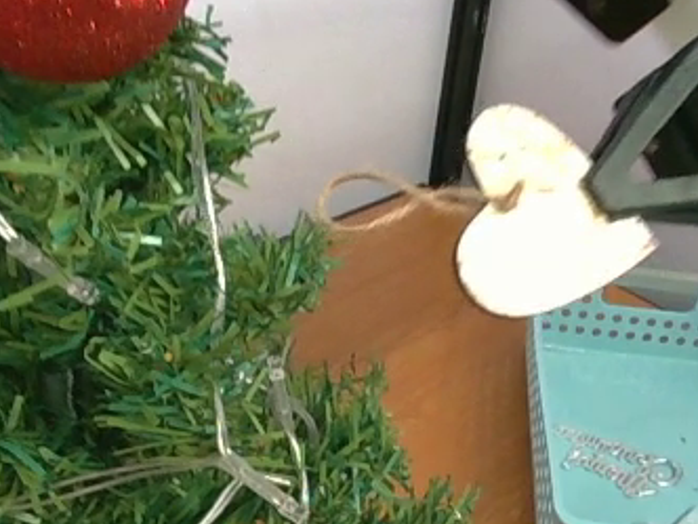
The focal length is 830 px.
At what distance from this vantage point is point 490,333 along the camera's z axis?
0.735 metres

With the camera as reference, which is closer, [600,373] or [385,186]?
[600,373]

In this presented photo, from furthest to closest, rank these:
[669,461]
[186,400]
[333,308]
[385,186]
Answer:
[385,186] → [333,308] → [669,461] → [186,400]

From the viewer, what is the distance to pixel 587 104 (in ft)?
2.839

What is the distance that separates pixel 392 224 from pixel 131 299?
69.6cm

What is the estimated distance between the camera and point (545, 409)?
53.3 cm

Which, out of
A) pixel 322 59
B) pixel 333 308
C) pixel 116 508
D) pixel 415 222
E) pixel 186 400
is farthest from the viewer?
pixel 415 222

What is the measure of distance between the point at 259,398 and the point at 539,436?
0.384 m

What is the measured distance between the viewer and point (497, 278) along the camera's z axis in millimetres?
269

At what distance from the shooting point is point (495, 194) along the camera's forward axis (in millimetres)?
278

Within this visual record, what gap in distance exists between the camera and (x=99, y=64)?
5.78 inches

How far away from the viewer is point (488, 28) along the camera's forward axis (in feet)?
3.051

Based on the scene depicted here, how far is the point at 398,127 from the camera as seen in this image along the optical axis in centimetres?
94.6

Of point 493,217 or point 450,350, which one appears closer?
point 493,217

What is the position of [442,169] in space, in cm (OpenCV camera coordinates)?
(11.7, -11.4, 102.1)

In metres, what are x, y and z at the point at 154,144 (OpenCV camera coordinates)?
(-0.048, -0.029, 0.210)

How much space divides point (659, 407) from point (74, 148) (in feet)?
1.922

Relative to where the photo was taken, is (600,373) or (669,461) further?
(600,373)

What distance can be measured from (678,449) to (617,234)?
15.50 inches

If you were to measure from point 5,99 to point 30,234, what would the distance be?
2.9cm

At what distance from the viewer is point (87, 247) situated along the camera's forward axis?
0.178 metres

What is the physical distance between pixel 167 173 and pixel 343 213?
2.410 ft

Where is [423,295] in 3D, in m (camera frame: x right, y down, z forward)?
(0.072, 0.032, 0.782)
